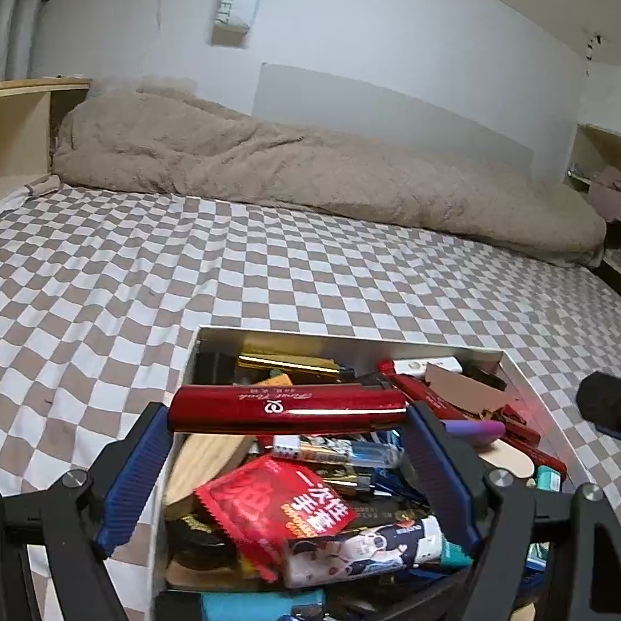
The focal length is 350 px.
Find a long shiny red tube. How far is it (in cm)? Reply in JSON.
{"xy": [343, 408], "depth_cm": 11.1}
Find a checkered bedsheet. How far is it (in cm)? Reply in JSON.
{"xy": [22, 351], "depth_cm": 32.6}
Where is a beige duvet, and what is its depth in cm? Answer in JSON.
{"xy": [139, 142], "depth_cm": 77.6}
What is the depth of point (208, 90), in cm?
97.7
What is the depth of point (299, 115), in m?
1.047
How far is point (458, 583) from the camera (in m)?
0.122
